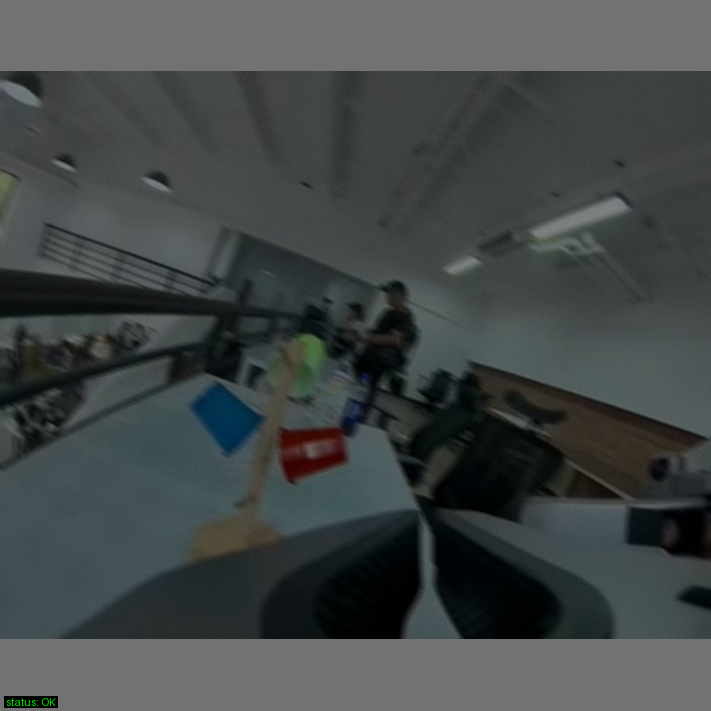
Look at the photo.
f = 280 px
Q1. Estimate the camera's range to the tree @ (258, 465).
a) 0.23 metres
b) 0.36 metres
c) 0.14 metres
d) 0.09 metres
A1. b) 0.36 metres

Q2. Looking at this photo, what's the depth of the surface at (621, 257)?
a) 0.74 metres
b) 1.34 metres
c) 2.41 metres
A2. c) 2.41 metres

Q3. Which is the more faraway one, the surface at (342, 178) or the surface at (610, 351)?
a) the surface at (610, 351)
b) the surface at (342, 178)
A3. b) the surface at (342, 178)

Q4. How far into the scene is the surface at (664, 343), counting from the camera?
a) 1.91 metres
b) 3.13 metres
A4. a) 1.91 metres

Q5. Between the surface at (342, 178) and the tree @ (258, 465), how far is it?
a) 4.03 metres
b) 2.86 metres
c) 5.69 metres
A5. c) 5.69 metres

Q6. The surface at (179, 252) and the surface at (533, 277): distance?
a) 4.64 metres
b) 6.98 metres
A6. b) 6.98 metres

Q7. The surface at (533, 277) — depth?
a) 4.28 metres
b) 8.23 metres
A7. a) 4.28 metres

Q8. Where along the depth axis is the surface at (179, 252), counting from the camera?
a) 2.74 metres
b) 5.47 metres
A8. b) 5.47 metres

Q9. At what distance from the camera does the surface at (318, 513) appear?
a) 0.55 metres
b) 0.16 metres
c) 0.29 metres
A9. a) 0.55 metres

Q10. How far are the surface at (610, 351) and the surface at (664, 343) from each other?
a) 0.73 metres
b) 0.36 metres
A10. a) 0.73 metres

